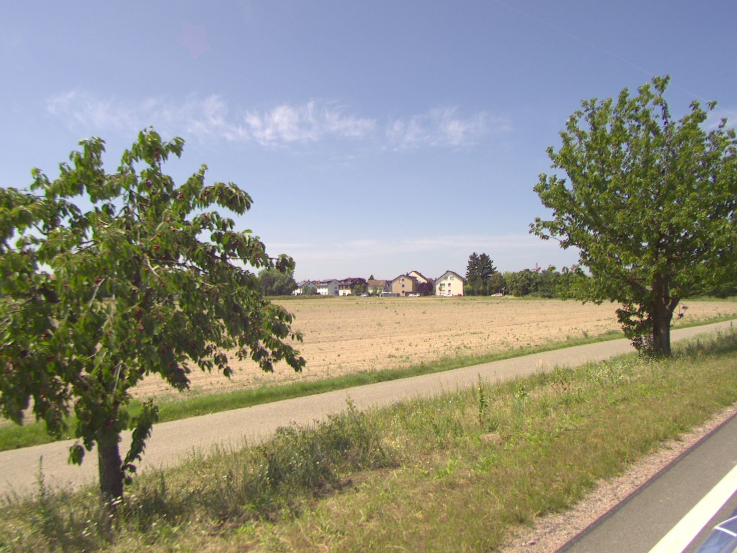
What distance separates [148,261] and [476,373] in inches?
540

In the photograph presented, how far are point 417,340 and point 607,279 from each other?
12.9 m

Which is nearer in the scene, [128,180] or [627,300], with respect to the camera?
[128,180]

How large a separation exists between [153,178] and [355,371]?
44.2 ft

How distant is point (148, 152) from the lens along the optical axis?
4030 mm

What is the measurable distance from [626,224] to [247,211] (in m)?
11.6

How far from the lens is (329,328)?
32794 millimetres

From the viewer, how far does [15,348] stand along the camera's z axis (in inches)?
144

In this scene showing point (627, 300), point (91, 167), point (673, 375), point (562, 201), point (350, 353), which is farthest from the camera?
point (350, 353)

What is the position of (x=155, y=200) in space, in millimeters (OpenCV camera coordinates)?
(-1963, -670, 4480)

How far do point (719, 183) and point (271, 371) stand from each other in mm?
13436

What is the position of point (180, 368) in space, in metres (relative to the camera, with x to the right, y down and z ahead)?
(-6.52, 3.07, 16.80)

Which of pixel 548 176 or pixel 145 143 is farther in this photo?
pixel 548 176

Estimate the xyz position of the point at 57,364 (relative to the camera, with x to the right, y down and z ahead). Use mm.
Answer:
(-2921, 793, 4481)

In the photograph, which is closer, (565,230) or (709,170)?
(709,170)

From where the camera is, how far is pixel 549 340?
27.4 metres

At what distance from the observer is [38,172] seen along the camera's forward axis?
17.5 ft

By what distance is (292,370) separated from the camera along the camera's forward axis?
54.6 feet

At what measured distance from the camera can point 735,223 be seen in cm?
1317

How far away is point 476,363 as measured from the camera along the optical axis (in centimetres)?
1839

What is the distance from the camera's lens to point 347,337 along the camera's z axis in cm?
2765

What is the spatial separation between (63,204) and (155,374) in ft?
38.0

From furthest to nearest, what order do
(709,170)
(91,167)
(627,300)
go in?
1. (627,300)
2. (709,170)
3. (91,167)
